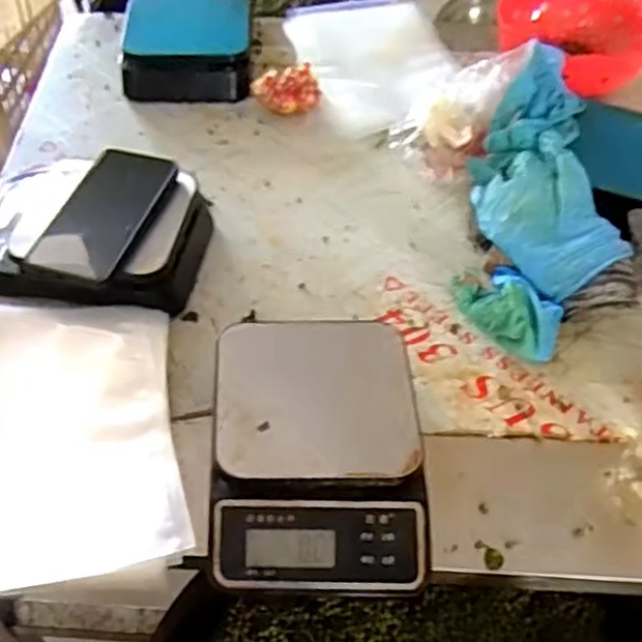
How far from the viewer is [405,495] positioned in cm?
48.3

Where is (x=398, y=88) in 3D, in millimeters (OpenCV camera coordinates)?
(83, -258, 874)

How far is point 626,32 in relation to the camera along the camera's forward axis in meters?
0.942

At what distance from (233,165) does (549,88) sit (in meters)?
0.320

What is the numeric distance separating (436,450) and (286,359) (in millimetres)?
139

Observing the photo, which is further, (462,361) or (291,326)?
(462,361)

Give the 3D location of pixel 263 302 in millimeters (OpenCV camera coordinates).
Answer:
(-54, -14, 651)

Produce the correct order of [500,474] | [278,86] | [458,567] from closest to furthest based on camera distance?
[458,567], [500,474], [278,86]

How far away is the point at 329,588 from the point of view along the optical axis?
45.8 cm

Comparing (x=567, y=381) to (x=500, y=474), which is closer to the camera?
(x=500, y=474)

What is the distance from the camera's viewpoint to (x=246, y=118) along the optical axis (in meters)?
0.844

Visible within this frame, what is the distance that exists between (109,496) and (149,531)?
0.044 m

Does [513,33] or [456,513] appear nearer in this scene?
[456,513]

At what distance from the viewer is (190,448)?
0.542 m

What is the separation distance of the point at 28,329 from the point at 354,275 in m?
0.300

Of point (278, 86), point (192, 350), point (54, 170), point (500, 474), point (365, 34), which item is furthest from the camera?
point (365, 34)

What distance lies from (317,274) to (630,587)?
14.53 inches

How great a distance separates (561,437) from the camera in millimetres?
573

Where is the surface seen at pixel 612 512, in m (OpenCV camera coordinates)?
(0.216, 0.144, 0.532)

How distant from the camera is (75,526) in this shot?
45.0cm

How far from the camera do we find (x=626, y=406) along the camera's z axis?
23.33 inches

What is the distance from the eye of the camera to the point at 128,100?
33.80 inches

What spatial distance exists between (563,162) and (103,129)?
1.605ft
